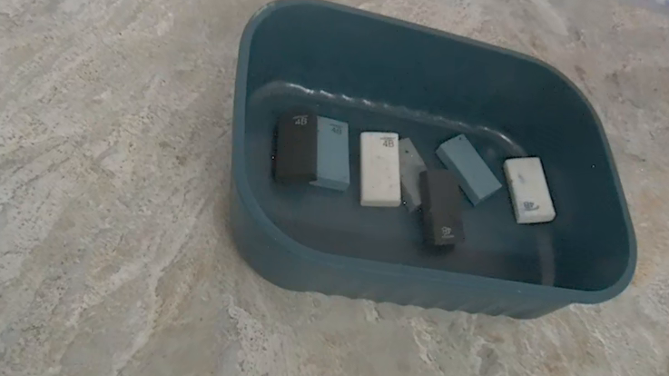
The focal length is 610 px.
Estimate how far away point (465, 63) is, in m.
0.407
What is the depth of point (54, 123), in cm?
34.4
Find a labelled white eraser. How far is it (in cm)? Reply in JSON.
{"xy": [533, 207], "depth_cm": 41.9}
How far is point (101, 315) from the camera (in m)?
0.304
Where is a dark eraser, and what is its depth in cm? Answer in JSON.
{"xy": [297, 127], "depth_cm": 37.9}
